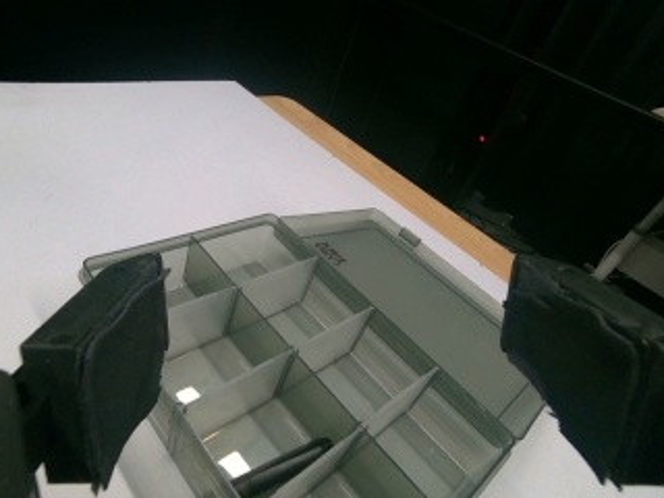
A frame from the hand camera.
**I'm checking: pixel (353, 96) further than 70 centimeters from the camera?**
Yes.

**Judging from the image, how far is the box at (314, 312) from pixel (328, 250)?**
6.1 centimeters.

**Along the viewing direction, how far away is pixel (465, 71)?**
149.7 centimeters.

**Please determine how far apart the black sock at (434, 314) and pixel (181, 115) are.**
I can't see the black sock here.

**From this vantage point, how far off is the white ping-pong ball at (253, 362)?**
I don't see any white ping-pong ball in this image.

